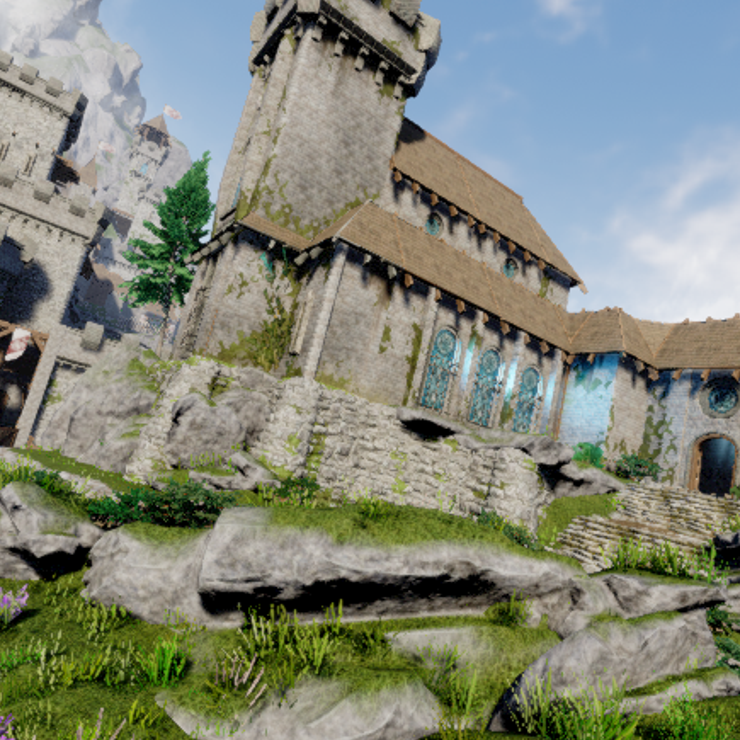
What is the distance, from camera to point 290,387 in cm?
2025

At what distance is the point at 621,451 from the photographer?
2725cm

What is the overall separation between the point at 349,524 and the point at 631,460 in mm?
20017

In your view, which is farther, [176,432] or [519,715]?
[176,432]

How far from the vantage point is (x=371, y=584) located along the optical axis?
9.79m

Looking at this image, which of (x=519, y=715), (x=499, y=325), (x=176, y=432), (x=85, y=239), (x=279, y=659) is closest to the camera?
(x=519, y=715)

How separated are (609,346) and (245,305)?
18007 mm

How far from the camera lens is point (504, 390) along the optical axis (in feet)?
88.6

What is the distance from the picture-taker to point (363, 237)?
22421 mm

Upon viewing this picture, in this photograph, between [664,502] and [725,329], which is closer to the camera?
[664,502]

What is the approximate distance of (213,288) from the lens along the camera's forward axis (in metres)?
23.2

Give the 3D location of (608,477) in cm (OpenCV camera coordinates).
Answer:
(1007, 452, 2322)

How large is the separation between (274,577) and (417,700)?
10.2 ft

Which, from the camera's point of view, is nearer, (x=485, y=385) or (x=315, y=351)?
(x=315, y=351)

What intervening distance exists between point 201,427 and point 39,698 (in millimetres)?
12108

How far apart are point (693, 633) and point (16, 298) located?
54891 mm

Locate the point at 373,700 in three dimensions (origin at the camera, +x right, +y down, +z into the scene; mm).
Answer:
(46, 4790, 7952)

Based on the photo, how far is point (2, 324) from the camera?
43.1m

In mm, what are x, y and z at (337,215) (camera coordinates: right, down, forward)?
(-1520, -7250, 25358)

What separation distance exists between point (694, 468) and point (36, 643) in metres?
26.9

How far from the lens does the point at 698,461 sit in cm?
2665

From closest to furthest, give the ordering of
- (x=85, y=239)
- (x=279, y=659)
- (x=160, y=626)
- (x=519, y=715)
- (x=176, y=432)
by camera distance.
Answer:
1. (x=519, y=715)
2. (x=279, y=659)
3. (x=160, y=626)
4. (x=176, y=432)
5. (x=85, y=239)

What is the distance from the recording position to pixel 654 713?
7416 mm
